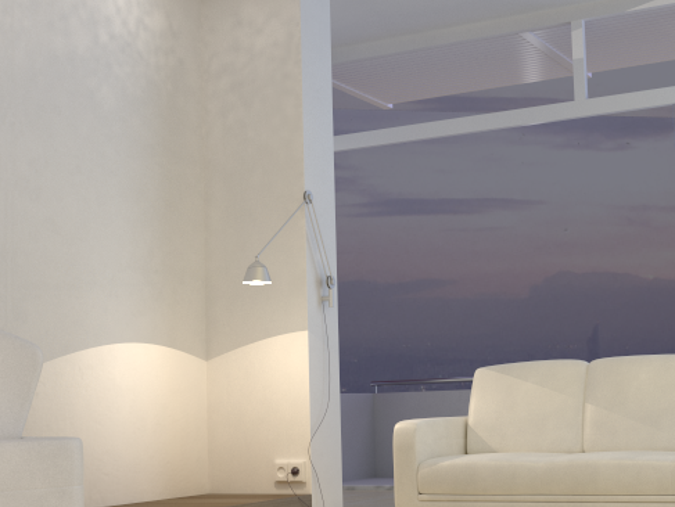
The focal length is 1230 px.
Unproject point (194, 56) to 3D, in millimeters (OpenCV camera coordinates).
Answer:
(-860, -1194, 7534)

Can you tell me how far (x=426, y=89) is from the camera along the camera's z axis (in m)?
11.1

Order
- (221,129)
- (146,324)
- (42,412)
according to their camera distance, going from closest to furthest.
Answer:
(42,412) < (146,324) < (221,129)

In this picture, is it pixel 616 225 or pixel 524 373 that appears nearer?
pixel 524 373

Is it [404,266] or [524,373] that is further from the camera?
[404,266]

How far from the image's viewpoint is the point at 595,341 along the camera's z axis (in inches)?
553

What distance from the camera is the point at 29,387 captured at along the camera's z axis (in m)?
3.00

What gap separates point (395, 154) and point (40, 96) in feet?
25.9

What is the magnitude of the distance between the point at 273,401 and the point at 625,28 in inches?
171

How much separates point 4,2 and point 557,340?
910 centimetres

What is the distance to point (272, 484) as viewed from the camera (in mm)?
7047

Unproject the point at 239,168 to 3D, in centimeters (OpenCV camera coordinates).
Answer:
(-58, -51, 738)

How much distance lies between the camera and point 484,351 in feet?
45.3

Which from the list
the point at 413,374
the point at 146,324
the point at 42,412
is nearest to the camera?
the point at 42,412

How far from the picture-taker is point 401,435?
6042 mm

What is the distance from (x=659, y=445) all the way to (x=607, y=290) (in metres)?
8.39

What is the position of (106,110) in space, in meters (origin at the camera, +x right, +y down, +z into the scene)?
(-1.25, -0.78, 6.77)

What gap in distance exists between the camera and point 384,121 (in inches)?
549

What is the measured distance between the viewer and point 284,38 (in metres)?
7.31

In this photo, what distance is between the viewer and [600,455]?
563cm

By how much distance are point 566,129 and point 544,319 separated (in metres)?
2.26

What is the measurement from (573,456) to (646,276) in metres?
8.97

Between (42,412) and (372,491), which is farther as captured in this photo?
(372,491)
